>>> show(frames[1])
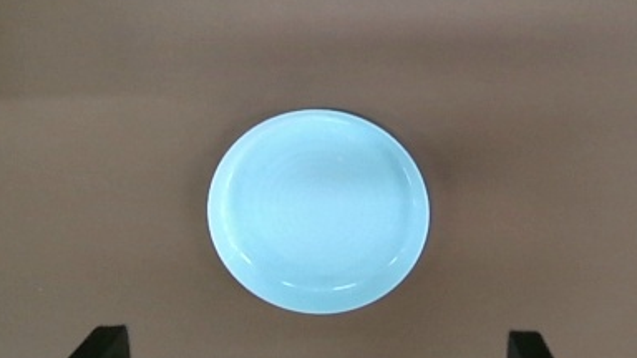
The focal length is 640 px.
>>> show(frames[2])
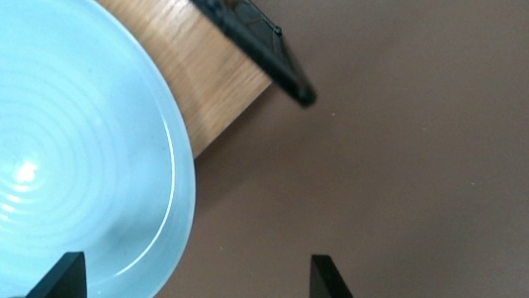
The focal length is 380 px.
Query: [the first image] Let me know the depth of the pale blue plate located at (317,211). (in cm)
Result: 56
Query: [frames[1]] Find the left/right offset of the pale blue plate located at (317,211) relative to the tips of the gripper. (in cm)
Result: 3 to the left
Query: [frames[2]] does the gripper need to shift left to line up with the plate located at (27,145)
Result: Yes
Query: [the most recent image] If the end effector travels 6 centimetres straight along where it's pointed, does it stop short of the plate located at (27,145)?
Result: No
